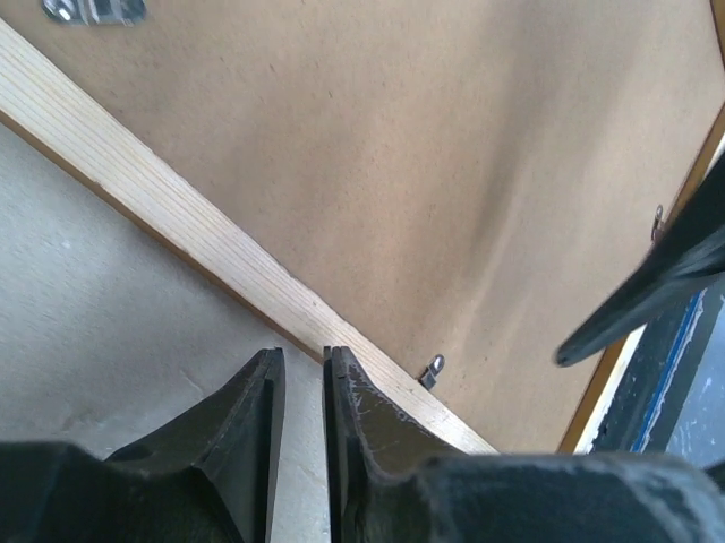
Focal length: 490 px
camera distance the point at (x=677, y=396) minus the point at (x=58, y=223) = 10.7 in
nearer the camera, the point at (x=223, y=330) or the point at (x=2, y=362) = The point at (x=2, y=362)
the point at (x=145, y=130) observed depth = 4.8 in
the point at (x=505, y=414) z-depth = 9.5 in
